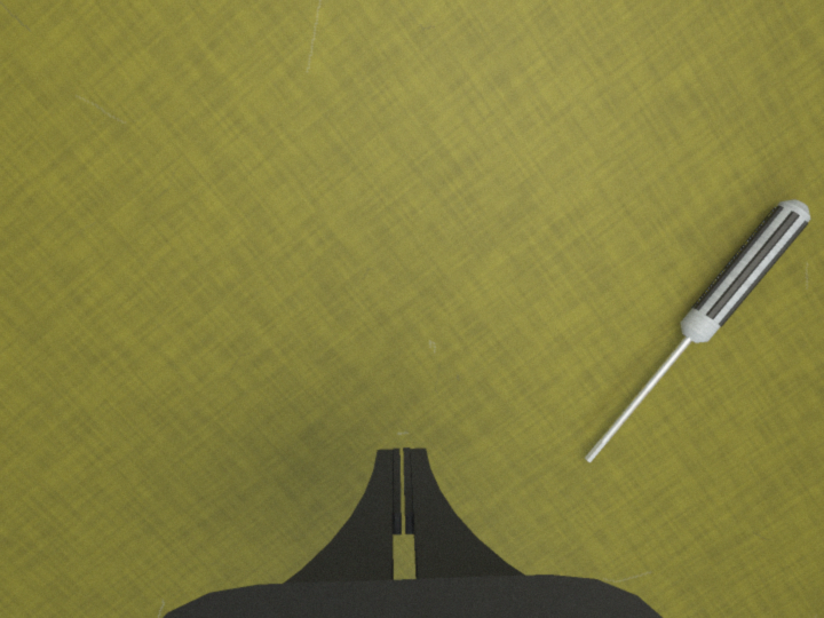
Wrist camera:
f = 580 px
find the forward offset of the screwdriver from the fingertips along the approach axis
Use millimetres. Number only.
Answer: 70
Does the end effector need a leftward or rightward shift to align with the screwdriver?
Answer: right
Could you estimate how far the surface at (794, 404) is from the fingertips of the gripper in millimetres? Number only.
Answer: 181
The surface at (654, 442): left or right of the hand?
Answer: right
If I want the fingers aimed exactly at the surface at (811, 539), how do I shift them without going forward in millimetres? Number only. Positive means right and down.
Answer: (+178, +89)
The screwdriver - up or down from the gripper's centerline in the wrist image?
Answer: up
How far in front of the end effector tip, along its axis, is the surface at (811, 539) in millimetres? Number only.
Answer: 75
